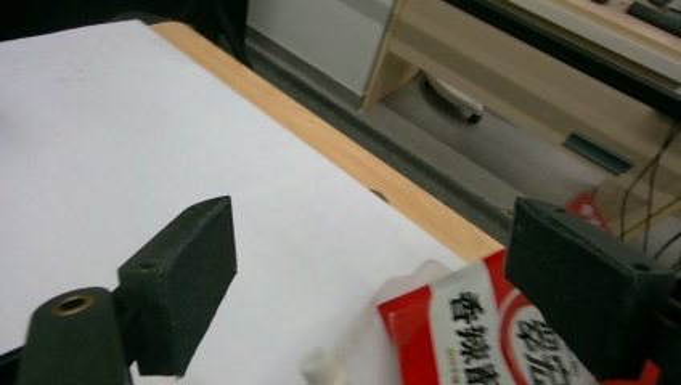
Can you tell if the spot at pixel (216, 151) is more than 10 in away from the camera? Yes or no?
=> Yes.
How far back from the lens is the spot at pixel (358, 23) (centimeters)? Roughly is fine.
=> Roughly 145 cm.
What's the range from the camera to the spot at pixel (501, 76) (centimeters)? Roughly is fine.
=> Roughly 126 cm from the viewpoint.
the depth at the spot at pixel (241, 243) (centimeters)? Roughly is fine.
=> Close to 38 cm.
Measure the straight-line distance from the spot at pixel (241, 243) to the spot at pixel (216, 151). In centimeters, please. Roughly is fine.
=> 15 cm or so.
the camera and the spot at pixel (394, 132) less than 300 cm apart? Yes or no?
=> Yes.
